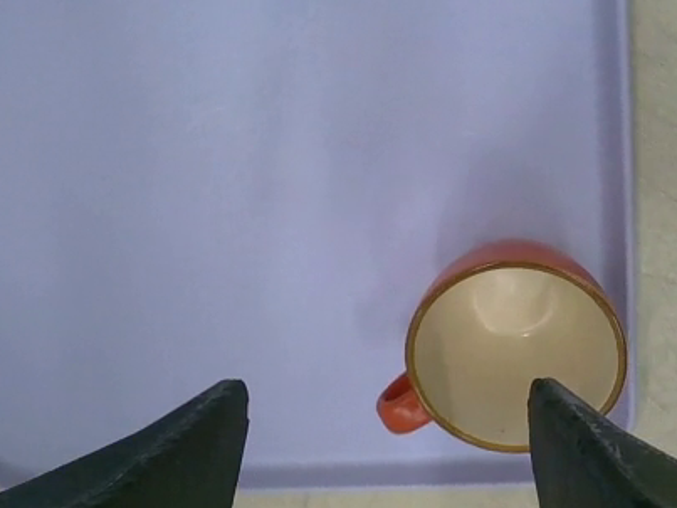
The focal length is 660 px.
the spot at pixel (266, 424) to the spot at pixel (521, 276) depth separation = 5.6 cm.
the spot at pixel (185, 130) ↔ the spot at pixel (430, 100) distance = 9.1 cm.
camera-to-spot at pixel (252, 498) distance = 30.9 cm.
